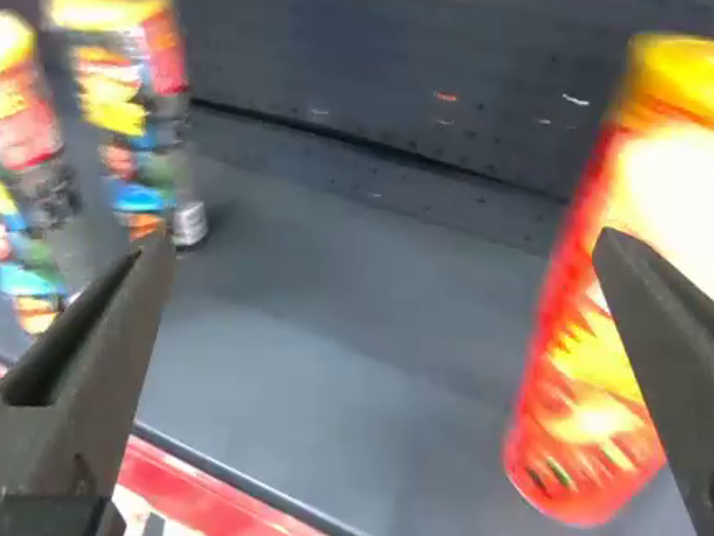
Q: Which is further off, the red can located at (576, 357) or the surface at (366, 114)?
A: surface at (366, 114)
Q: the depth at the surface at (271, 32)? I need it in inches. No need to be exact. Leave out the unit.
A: 18
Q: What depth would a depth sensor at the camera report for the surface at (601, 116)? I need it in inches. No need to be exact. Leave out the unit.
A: 16
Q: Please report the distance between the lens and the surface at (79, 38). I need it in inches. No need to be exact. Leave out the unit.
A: 13
